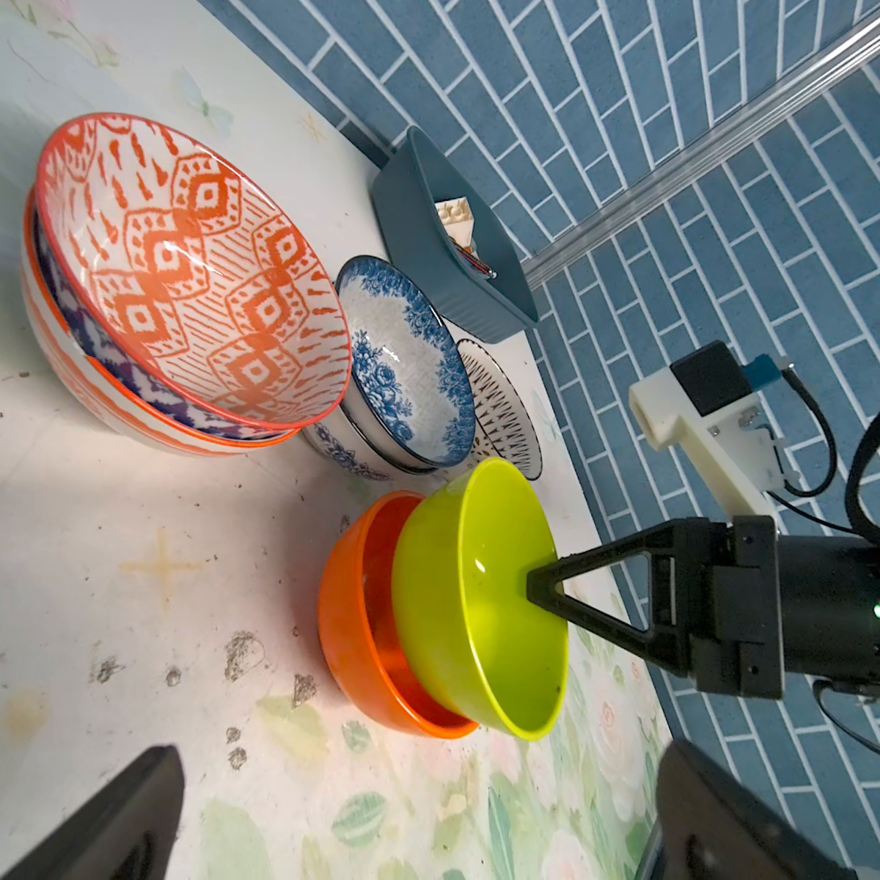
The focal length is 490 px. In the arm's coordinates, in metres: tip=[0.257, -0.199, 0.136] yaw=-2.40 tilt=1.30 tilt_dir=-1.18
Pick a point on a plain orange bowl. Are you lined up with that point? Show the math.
Plain orange bowl: pixel (361, 649)
Spot straight below the gripper: (109, 804)
Offset right in the picture ≈ 0.057 m
Offset up in the picture ≈ 0.051 m
Picture right, in the arm's axes = (cos(yaw), sin(yaw)) = (cos(-2.40), sin(-2.40)) = (-0.737, -0.675)
Picture up, in the arm's axes = (-sin(yaw), cos(yaw)) = (0.675, -0.737)
Move = offset right × picture right + offset up × picture up = 0.057 × (-0.737, -0.675) + 0.051 × (0.675, -0.737) = (-0.008, -0.076) m
Goal = tip + move = (0.257, -0.199) + (-0.008, -0.076) = (0.249, -0.275) m
Length of the move = √((-0.008)² + (-0.076)²) = 0.076 m
Lined up (within 0.02 m)? 0.076 ≥ 0.02, so no
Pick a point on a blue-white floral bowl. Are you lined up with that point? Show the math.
Blue-white floral bowl: pixel (411, 408)
Spot straight below the gripper: (109, 804)
Offset right in the picture ≈ 0.085 m
Offset up in the picture ≈ 0.198 m
Picture right, in the arm's axes = (cos(yaw), sin(yaw)) = (cos(-2.40), sin(-2.40)) = (-0.737, -0.675)
Picture up, in the arm's axes = (-sin(yaw), cos(yaw)) = (0.675, -0.737)
Move = offset right × picture right + offset up × picture up = 0.085 × (-0.737, -0.675) + 0.198 × (0.675, -0.737) = (0.071, -0.203) m
Goal = tip + move = (0.257, -0.199) + (0.071, -0.203) = (0.328, -0.402) m
Length of the move = √(0.071² + (-0.203)²) = 0.215 m
Lined up (within 0.02 m)? 0.215 ≥ 0.02, so no
